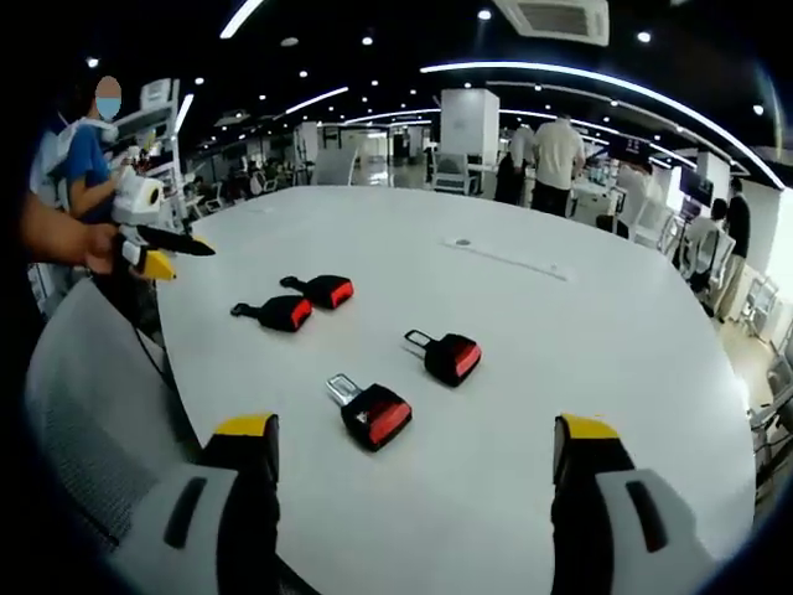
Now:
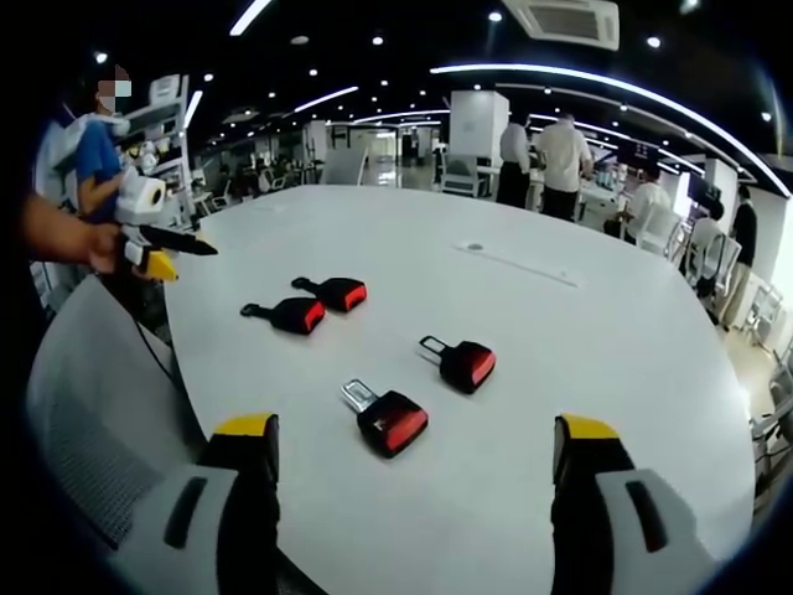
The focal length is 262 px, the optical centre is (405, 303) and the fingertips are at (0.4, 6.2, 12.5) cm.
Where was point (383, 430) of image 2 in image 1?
[366, 423]
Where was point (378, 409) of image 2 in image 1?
[362, 402]
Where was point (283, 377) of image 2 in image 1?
[271, 374]
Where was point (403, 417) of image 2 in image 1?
[386, 409]
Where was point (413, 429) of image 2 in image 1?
[396, 422]
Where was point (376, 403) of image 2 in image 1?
[359, 396]
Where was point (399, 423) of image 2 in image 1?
[382, 416]
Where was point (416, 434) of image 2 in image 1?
[400, 427]
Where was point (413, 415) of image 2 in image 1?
[396, 408]
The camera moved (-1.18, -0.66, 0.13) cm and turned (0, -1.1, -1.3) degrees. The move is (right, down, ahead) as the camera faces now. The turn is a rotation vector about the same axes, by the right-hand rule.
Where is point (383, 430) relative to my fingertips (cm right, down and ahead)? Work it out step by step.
Match in image 1: (366, 423)
Lens distortion: too large to triangulate
Depth: about 19.7 cm
Right of the camera: about -1.8 cm
Down from the camera: about 10.5 cm
From the fingertips = (right, down, depth) - fingertips = (-1.8, 10.5, 19.7) - (0.4, 6.2, 12.5) = (-2.2, 4.3, 7.2) cm
Is that point where the fingertips would close? no
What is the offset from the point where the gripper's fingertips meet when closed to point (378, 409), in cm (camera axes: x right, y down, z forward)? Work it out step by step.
Match in image 1: (362, 402)
Lens distortion: too large to triangulate
Depth: about 21.5 cm
Right of the camera: about -2.4 cm
Down from the camera: about 9.3 cm
From the fingertips = (right, down, depth) - fingertips = (-2.4, 9.3, 21.5) - (0.4, 6.2, 12.5) = (-2.8, 3.1, 9.0) cm
Is that point where the fingertips would close? no
